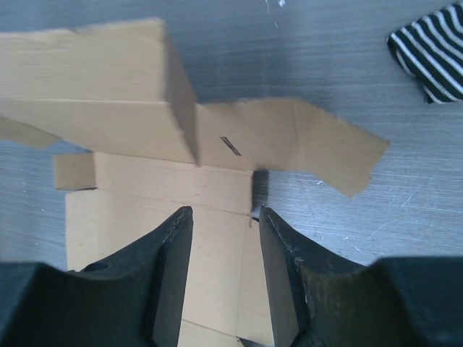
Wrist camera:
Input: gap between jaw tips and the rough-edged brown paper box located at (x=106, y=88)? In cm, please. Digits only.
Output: 11.7
